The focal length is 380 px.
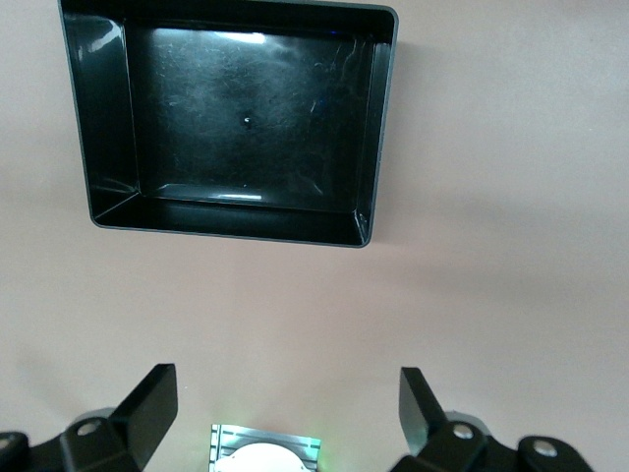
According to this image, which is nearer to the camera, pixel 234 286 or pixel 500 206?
pixel 500 206

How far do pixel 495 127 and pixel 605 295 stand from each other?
0.30 metres

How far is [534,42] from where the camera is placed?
0.44 meters

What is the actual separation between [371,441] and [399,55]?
2.002 ft

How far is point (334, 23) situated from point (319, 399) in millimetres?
551

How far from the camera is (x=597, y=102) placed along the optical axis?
1.495 feet

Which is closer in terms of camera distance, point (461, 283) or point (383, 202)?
point (383, 202)

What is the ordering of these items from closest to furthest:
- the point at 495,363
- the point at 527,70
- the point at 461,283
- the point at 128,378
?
1. the point at 527,70
2. the point at 461,283
3. the point at 495,363
4. the point at 128,378

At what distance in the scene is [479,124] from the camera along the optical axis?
0.47 meters

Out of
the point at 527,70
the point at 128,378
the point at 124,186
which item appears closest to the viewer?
the point at 527,70

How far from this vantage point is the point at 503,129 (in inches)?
18.56

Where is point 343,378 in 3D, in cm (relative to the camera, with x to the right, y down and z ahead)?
(4.3, 22.8, 61.6)

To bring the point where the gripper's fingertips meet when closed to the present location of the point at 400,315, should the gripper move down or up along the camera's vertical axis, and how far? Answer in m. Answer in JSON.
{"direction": "down", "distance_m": 0.057}

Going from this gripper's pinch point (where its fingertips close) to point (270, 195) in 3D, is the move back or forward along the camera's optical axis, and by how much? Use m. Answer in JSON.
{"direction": "forward", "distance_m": 0.353}

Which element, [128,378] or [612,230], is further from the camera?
[128,378]

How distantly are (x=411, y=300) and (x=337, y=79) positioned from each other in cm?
32.3

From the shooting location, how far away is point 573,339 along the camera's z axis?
1.872 feet

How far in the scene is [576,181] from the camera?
0.49m

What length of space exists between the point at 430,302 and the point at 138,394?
0.49 metres

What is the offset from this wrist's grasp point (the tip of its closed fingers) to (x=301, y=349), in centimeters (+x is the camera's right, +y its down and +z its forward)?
(-1.4, 11.7, 43.7)

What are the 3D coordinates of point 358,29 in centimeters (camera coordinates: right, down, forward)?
(4.6, -23.3, 42.4)

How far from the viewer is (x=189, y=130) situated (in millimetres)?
492

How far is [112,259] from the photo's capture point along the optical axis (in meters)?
0.56

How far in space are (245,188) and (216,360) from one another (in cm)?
29.2

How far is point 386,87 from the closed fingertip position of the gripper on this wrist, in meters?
0.31

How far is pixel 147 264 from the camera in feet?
1.85

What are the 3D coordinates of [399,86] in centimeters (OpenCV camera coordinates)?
(10.0, -18.4, 46.0)
